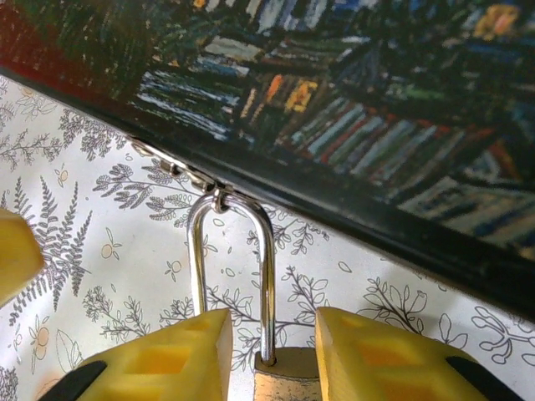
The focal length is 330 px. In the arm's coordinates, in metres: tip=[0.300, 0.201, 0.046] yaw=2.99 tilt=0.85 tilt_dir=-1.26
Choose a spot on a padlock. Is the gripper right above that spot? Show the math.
Padlock: pixel (287, 375)
Going straight down, the gripper lands at: (274, 324)
Gap right in the picture: about 0.001 m
Gap up in the picture: about -0.014 m
Picture right, in the arm's axes = (cos(yaw), sin(yaw)) = (cos(2.99), sin(2.99)) = (-0.989, 0.151)
Picture up, in the arm's axes = (-sin(yaw), cos(yaw)) = (-0.151, -0.989)
Move = gap right * picture right + gap up * picture up = 0.001 * (-0.989, 0.151) + (-0.014) * (-0.151, -0.989) = (0.001, 0.014) m
New position = tip + move = (0.300, 0.201) + (0.001, 0.014) = (0.301, 0.215) m
Distance to move = sqrt(0.001^2 + 0.014^2) = 0.014 m
Lined up (within 0.02 m)? 0.014 < 0.02, so yes
